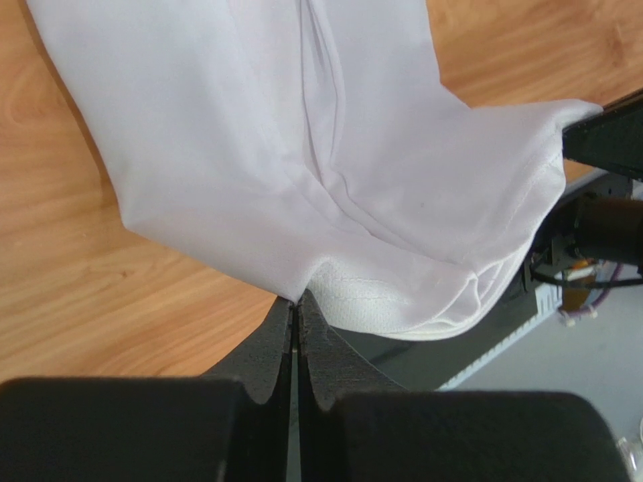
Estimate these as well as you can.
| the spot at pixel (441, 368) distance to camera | 0.376m |
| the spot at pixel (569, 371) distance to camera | 0.509m |
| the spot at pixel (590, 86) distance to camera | 0.434m |
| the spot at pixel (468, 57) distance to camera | 0.335m |
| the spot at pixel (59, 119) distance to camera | 0.194m |
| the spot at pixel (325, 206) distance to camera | 0.258m |
